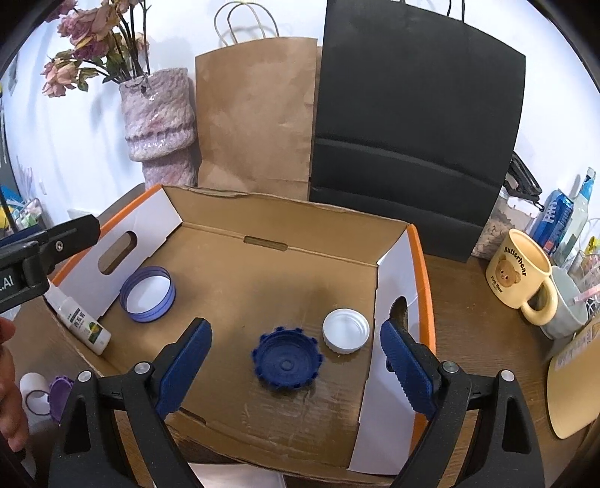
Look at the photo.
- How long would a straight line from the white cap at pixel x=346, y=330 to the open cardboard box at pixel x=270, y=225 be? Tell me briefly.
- About 14.9 cm.
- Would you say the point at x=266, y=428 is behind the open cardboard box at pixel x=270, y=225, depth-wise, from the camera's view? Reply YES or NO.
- NO
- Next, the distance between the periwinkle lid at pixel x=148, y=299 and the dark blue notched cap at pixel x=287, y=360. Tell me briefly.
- About 16.1 cm apart.
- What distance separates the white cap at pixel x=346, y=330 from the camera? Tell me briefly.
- Depth: 18.4 cm.
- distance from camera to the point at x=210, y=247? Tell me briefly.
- Estimated at 27.8 cm.
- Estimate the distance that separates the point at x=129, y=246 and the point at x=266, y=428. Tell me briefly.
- Close to 24.6 cm.
